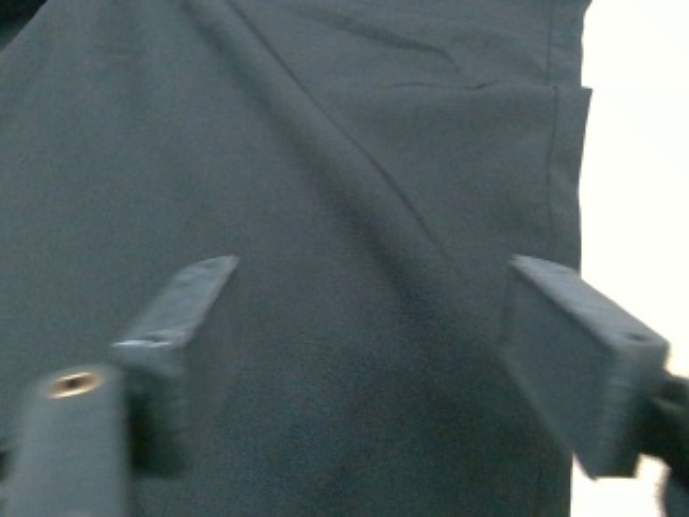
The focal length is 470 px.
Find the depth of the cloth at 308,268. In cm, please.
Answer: I'd estimate 15.6cm.
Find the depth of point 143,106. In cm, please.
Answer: I'd estimate 19.2cm.
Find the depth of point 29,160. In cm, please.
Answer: I'd estimate 17.9cm.
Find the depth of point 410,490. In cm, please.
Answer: I'd estimate 10.9cm.
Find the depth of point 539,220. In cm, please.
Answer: I'd estimate 16.3cm.
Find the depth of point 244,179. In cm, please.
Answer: I'd estimate 17.4cm.
